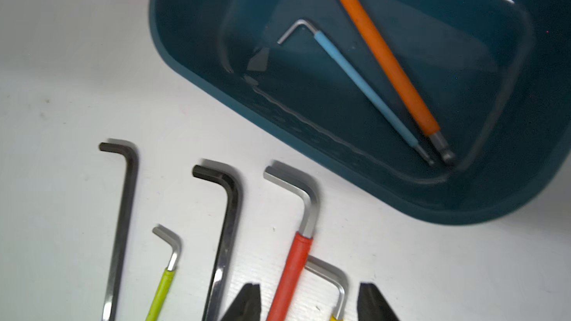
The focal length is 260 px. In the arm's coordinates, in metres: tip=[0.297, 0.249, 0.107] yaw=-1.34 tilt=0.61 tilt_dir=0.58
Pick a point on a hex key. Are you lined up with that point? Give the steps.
Hex key: at (127, 151)
Going straight down, the gripper lands at: (336, 237)
Offset right in the image ≈ -0.192 m
Offset up in the image ≈ 0.063 m
Image right, in the arm's axes = (cos(yaw), sin(yaw)) = (cos(-1.34), sin(-1.34)) = (0.229, -0.973)
Image up, in the arm's axes = (-sin(yaw), cos(yaw)) = (0.973, 0.229)
Move = offset right × image right + offset up × image up = -0.192 × (0.229, -0.973) + 0.063 × (0.973, 0.229) = (0.017, 0.201) m
Target = tip + move = (0.297, 0.249) + (0.017, 0.201) = (0.314, 0.450) m
Distance to move = √(0.017² + 0.201²) = 0.202 m
Lined up (within 0.02 m)? 0.202 ≥ 0.02, so no
